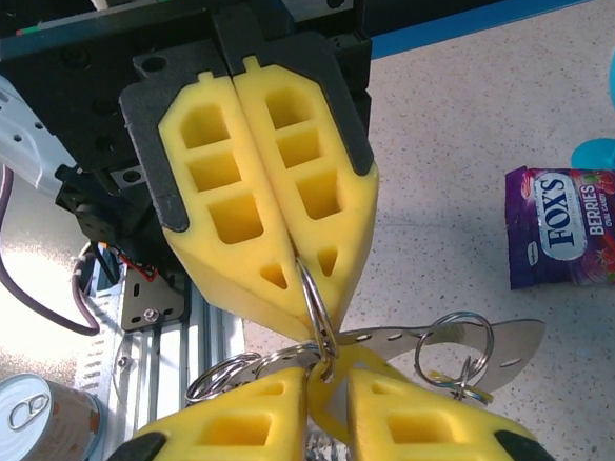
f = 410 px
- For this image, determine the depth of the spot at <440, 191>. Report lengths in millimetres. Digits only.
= 442
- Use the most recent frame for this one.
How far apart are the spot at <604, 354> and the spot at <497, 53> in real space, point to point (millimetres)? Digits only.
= 412
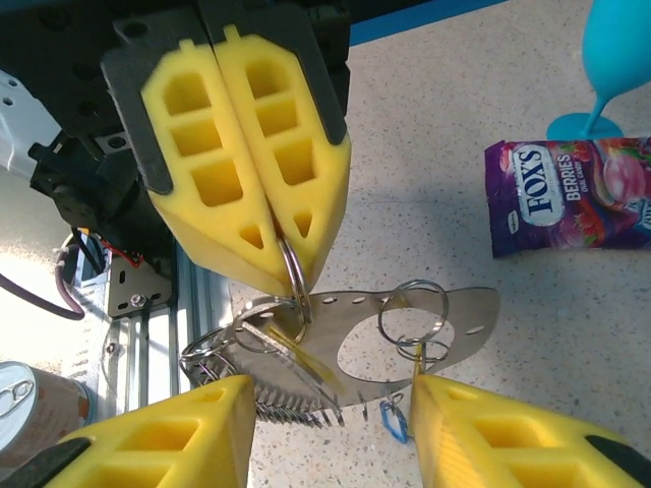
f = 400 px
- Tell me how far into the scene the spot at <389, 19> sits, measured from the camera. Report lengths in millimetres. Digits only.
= 615
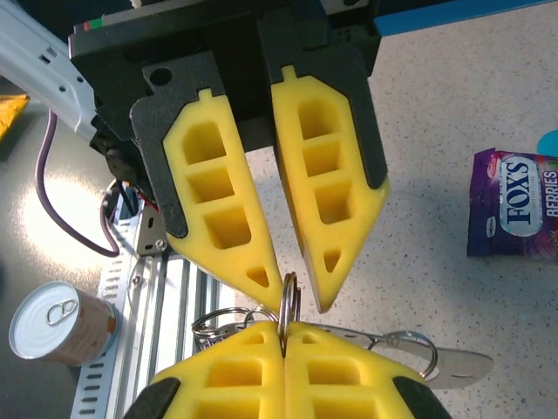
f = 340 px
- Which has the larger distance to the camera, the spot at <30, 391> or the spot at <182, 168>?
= spot at <30, 391>
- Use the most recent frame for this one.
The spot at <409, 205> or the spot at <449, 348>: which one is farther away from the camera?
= spot at <409, 205>
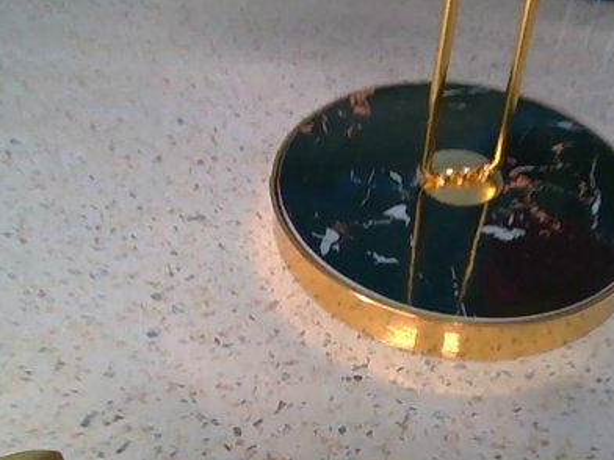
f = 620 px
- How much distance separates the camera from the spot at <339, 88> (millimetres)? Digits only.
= 341
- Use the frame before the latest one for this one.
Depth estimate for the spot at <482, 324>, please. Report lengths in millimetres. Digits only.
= 320
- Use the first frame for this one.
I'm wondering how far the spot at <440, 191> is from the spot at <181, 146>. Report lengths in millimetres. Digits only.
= 389
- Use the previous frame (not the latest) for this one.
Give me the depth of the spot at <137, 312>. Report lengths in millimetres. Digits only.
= 388
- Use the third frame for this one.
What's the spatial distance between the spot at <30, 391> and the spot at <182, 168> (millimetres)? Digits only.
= 421
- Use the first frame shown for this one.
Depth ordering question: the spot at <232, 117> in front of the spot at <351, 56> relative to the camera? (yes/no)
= Yes.
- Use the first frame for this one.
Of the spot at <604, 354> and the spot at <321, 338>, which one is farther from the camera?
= spot at <604, 354>
